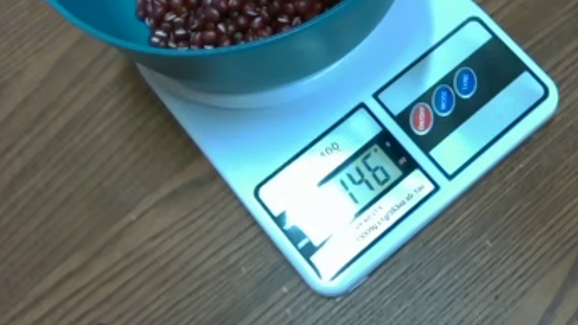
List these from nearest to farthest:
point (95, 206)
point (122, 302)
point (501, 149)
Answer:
1. point (501, 149)
2. point (122, 302)
3. point (95, 206)

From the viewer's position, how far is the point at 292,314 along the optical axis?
0.254 metres

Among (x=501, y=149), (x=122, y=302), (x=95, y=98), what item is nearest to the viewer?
(x=501, y=149)

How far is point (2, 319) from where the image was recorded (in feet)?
0.936

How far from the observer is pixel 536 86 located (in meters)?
0.250

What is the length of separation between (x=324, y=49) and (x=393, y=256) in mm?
102

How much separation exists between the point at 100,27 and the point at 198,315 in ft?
0.438

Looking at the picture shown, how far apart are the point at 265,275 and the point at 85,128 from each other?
0.433 ft

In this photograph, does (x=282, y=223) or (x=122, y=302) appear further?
(x=122, y=302)

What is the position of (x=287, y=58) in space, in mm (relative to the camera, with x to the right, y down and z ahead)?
(0, -39, 208)

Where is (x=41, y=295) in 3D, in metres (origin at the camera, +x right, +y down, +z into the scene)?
(-0.119, 0.065, 0.286)

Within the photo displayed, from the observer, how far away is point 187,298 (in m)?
0.268

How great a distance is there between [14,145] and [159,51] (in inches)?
6.53

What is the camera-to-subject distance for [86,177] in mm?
304

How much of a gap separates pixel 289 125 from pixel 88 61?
13.6cm

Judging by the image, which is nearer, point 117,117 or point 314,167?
point 314,167

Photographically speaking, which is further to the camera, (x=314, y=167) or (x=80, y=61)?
(x=80, y=61)

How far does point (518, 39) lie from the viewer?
0.911 feet

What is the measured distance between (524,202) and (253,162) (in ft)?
0.428

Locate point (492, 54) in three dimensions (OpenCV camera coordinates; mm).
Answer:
(100, -53, 258)

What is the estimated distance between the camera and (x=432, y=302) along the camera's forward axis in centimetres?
24.1

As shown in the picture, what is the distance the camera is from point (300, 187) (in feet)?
0.838

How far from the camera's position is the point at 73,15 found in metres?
0.210
